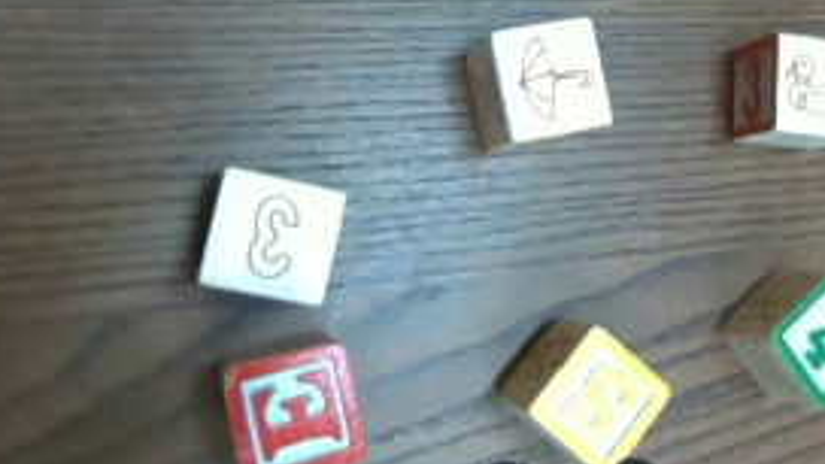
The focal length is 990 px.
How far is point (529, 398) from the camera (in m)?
0.26
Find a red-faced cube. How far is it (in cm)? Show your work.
Position in the image: (286, 392)
Opposite edges: (234, 430), (356, 405)
Span in pixels = √((356 − 234)² + (430 − 405)²) = 125 px
Actual span ≈ 2.9 cm
Distance = focal length × actual span ÷ span in pixels = 990 × 2.9 ÷ 125 = 23.0 cm
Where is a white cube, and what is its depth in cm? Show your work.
Position in the image: (280, 216)
Opposite edges: (210, 224), (331, 251)
Span in pixels = √((331 − 210)² + (251 − 224)²) = 124 px
Actual span ≈ 3.0 cm
Distance = focal length × actual span ÷ span in pixels = 990 × 3.0 ÷ 124 = 24.0 cm
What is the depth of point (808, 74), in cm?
29.3
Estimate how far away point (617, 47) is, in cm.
30.7
